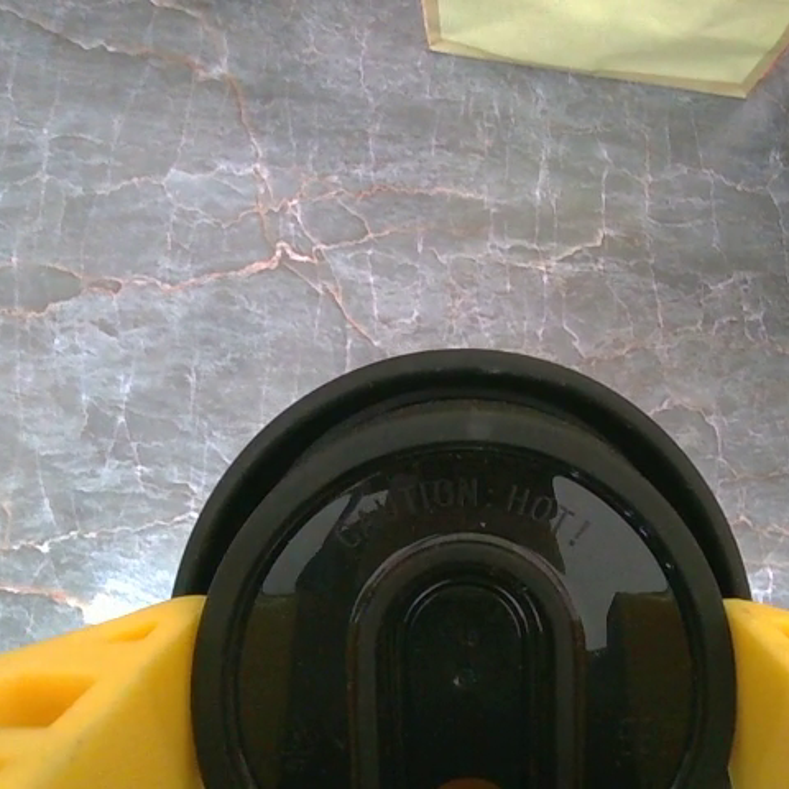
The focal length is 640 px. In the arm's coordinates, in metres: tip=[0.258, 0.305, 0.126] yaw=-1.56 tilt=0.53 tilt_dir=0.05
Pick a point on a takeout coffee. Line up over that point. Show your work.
Takeout coffee: at (461, 561)
Going straight down, the gripper lands at: (469, 630)
Gap right in the image ≈ -0.001 m
Gap up in the image ≈ 0.013 m
Image right, in the arm's axes = (cos(yaw), sin(yaw)) = (cos(-1.56), sin(-1.56)) = (0.011, -1.000)
Image up, in the arm's axes = (-sin(yaw), cos(yaw)) = (1.000, 0.011)
Move = gap right * image right + gap up * image up = -0.001 * (0.011, -1.000) + 0.013 * (1.000, 0.011) = (0.013, 0.001) m
Goal = tip + move = (0.258, 0.305) + (0.013, 0.001) = (0.271, 0.306) m
Length of the move = sqrt(0.013^2 + 0.001^2) = 0.013 m
Lined up already (within 0.02 m)? 0.013 < 0.02, so yes
